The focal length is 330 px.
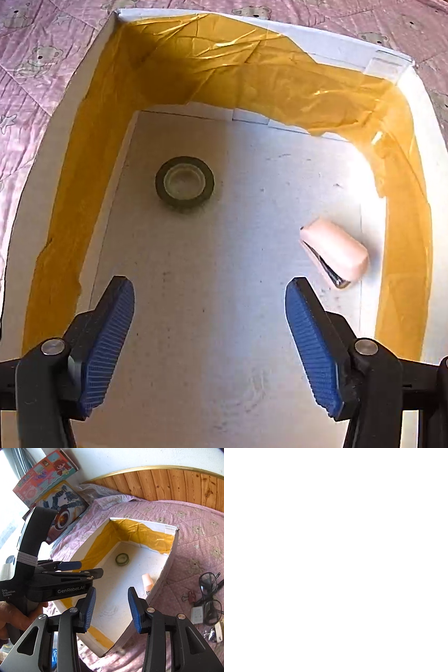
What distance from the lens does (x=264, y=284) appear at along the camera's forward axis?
25.4cm

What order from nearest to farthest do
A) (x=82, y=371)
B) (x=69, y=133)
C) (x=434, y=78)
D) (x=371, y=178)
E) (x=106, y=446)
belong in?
(x=82, y=371)
(x=69, y=133)
(x=106, y=446)
(x=371, y=178)
(x=434, y=78)

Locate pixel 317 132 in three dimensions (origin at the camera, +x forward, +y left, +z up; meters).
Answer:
(0.294, -0.090, 0.086)

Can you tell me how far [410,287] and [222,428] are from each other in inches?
6.61

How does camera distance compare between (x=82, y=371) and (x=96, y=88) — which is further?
(x=96, y=88)

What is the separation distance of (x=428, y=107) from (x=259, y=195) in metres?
0.16

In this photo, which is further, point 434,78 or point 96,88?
point 434,78

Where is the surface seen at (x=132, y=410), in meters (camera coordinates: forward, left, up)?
(0.214, 0.067, -0.144)

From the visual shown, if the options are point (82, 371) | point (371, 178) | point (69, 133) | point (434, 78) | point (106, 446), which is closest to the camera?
point (82, 371)

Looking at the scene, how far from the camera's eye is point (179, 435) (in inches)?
8.27

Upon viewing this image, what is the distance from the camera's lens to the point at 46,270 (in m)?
0.17

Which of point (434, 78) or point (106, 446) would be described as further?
point (434, 78)

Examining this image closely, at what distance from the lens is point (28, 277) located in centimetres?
15.3

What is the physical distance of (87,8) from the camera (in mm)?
355

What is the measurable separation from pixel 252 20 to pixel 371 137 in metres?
0.15

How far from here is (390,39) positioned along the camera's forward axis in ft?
1.23

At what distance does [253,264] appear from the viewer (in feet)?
0.85

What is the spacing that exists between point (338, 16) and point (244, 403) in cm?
49.0

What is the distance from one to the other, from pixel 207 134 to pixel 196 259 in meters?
0.12

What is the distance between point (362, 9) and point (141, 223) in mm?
462

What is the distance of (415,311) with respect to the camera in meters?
0.17

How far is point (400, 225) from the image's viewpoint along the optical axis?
206mm

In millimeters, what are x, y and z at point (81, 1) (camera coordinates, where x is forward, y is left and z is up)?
(360, 206, 320)
